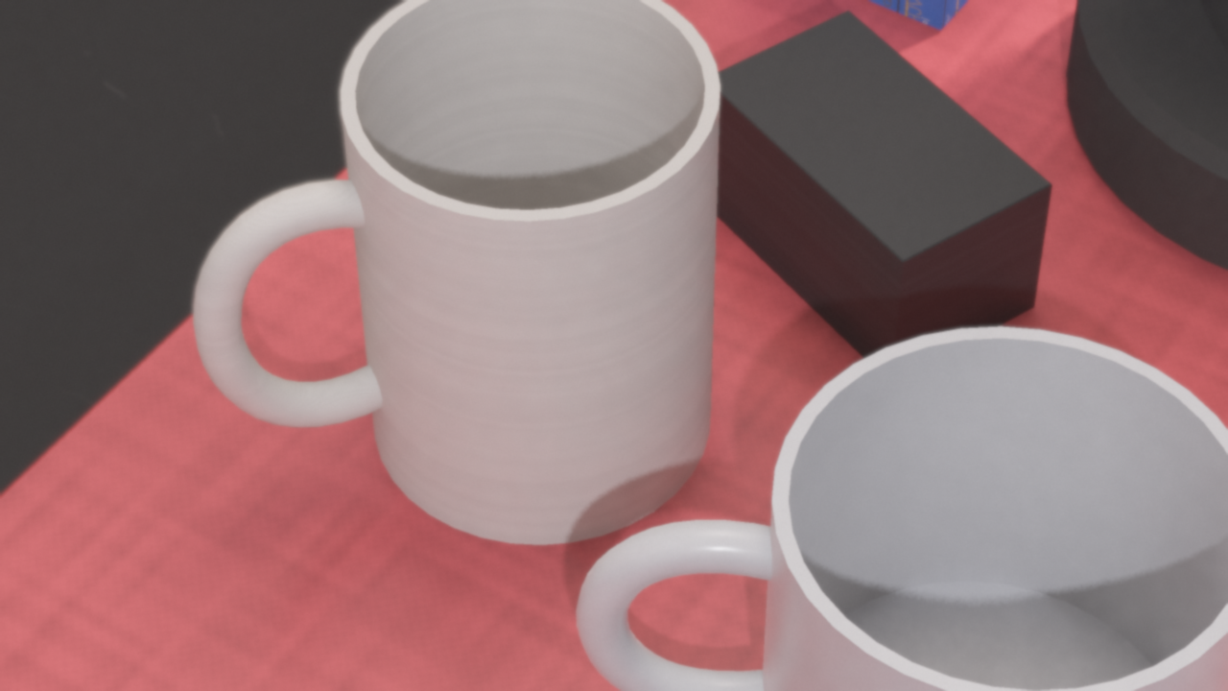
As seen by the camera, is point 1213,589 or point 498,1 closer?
point 1213,589

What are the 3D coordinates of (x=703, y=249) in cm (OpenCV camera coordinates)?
(1.9, -2.0, 58.2)

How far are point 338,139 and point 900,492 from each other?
1.517m

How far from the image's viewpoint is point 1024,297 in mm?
658

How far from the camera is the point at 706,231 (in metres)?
0.580

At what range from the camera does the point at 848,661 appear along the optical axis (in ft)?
1.647

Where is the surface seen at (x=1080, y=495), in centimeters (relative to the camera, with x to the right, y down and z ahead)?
(9.5, 3.1, 57.4)

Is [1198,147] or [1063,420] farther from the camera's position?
[1198,147]

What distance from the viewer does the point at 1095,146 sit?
2.253 ft

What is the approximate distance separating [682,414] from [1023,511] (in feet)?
0.252

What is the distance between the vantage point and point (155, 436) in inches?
25.11

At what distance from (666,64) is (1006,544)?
124mm

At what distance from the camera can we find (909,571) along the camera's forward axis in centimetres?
59.7

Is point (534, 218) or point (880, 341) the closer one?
point (534, 218)

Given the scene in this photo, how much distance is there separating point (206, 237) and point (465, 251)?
146.2 cm

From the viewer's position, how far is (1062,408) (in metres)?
0.559

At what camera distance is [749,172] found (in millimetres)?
660
